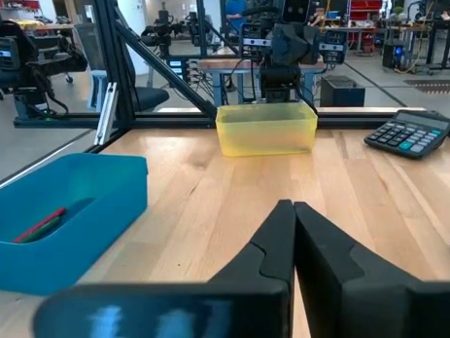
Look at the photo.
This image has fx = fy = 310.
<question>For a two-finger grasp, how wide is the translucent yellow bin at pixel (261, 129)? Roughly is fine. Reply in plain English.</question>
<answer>It's about 181 mm across.</answer>
